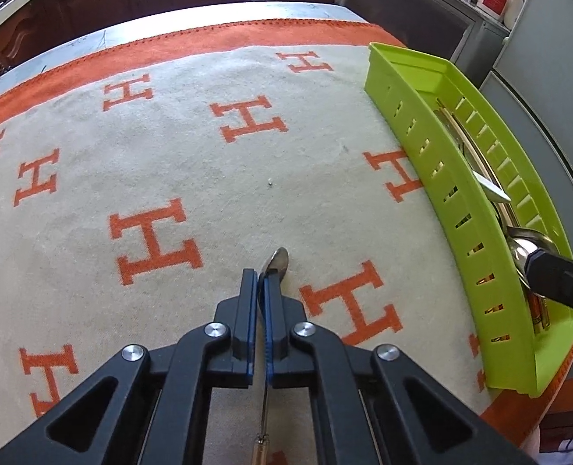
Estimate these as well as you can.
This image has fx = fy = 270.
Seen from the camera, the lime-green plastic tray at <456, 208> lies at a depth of 15.3 cm.
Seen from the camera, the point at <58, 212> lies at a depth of 12.9 cm.
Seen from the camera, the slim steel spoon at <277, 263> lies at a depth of 13.4 cm.
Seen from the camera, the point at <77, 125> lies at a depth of 15.9 cm.
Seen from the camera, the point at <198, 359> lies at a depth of 6.9 cm.
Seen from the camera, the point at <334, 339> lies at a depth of 8.0 cm.
